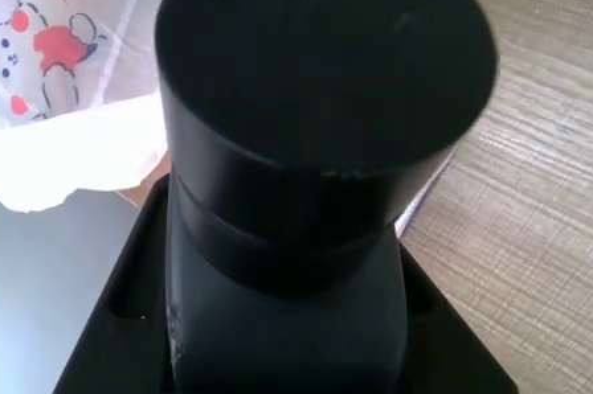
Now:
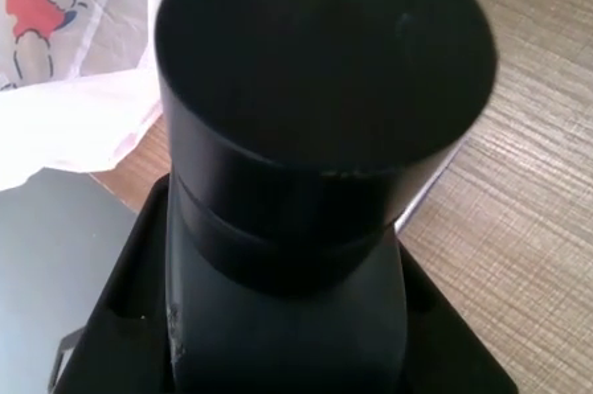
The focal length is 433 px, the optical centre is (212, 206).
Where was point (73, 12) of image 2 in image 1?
[94, 44]
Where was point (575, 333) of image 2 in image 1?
[582, 312]
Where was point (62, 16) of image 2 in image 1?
[85, 49]
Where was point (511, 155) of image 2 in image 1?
[509, 149]
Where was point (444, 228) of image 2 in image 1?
[450, 220]
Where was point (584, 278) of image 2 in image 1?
[586, 259]
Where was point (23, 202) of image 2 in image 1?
[48, 225]
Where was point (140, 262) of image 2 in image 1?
on the gripper
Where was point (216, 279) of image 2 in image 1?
on the gripper
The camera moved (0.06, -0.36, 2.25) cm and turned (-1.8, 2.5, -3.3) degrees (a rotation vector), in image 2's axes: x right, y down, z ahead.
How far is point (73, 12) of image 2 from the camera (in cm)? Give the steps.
In image 1: (94, 44)
Lens distortion: small
Corrected for the turn = (94, 44) rotated by (1.8, -2.5, 3.3) degrees = (82, 19)
Disparity in x = 82 - 73 = 9 px, too small to triangulate
Estimated depth ≈ 33.8 cm
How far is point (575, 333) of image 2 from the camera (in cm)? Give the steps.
In image 1: (582, 312)
Lens distortion: small
Corrected for the turn = (582, 312) rotated by (1.8, -2.5, 3.3) degrees = (542, 314)
Disparity in x = 542 - 575 = -33 px
Pixels from centre = 542 - 212 = 330 px
Depth = (focal length · move right - pixels from centre · move ahead) / disparity = (433 · 0.06 - 330 · 2.25) / (-33) = (25.98 - 742.5) / (-33) = -716.52 / (-33) = 21.7 cm
